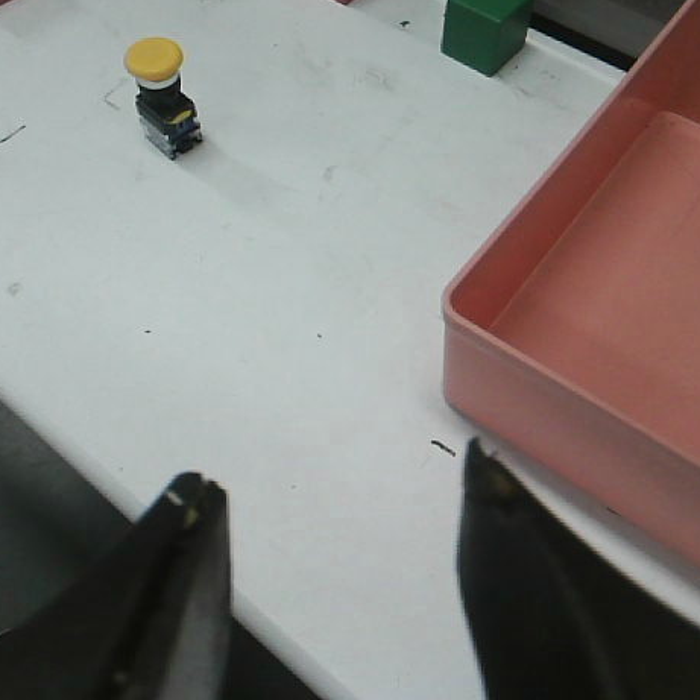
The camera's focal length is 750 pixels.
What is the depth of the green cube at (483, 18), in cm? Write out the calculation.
True size ≈ 6.9 cm
Edges: (447, 0), (525, 39)
Apparent size = √((525 − 447)² + (39 − 0)²) = 87 px
Distance from the camera = focal length × true size / apparent size = 750 × 6.9 / 87 = 59.5 cm
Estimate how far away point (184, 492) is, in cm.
10.3
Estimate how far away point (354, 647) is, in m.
0.37
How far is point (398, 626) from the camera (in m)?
0.37
